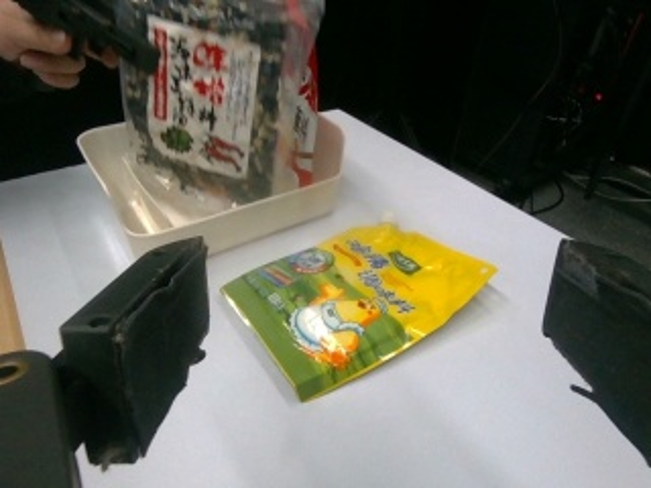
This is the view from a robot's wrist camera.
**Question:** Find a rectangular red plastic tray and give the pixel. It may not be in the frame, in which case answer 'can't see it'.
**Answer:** can't see it

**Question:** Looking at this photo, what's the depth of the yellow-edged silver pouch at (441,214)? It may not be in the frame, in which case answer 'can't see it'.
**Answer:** can't see it

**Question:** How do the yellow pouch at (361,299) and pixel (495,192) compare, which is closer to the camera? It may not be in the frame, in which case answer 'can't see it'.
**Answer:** The yellow pouch at (361,299)

